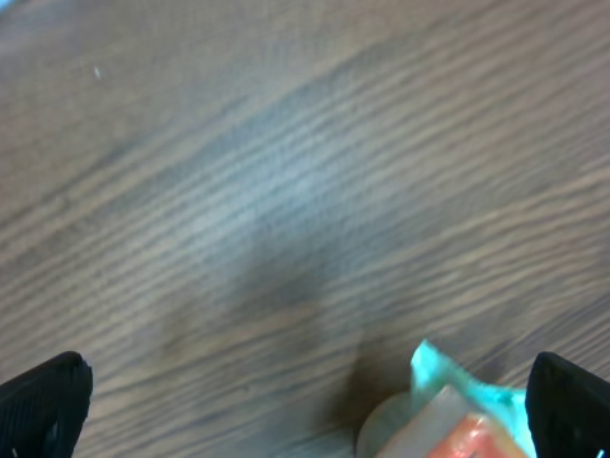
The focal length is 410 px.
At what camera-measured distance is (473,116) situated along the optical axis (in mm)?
247

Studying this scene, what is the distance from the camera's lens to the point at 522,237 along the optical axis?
0.796ft

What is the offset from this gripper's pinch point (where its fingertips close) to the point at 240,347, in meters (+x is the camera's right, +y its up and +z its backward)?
(-0.033, -0.031, -0.132)

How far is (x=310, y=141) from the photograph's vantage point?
0.239m

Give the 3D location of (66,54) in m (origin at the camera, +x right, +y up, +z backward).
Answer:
(-0.137, 0.101, -0.234)

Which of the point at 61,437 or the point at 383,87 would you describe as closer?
the point at 61,437

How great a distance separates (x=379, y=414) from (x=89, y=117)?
0.755 ft

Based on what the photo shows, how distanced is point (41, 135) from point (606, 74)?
33.9cm

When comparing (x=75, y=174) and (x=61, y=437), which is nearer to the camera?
(x=61, y=437)

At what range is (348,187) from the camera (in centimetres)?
23.8

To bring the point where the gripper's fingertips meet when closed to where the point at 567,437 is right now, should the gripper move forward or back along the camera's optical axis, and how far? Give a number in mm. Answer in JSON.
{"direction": "back", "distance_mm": 21}

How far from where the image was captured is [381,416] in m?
0.219

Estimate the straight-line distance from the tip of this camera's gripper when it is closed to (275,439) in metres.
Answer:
0.153

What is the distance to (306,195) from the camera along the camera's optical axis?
236 mm

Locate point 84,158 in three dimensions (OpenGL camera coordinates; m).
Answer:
(-0.124, 0.040, -0.230)

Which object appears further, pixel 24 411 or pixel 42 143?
pixel 42 143

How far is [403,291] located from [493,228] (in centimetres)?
6.6

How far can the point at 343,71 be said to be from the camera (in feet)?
0.799

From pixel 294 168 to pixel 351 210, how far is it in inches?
1.60

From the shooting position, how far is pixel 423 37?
0.249 m

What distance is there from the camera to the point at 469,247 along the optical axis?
24.0 centimetres

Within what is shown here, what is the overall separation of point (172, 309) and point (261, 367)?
58mm

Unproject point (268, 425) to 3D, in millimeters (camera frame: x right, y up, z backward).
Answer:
(-20, -107, -224)

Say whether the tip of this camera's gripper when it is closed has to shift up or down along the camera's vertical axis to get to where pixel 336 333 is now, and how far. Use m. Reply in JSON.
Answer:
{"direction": "down", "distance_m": 0.025}

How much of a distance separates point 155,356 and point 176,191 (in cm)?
9.2
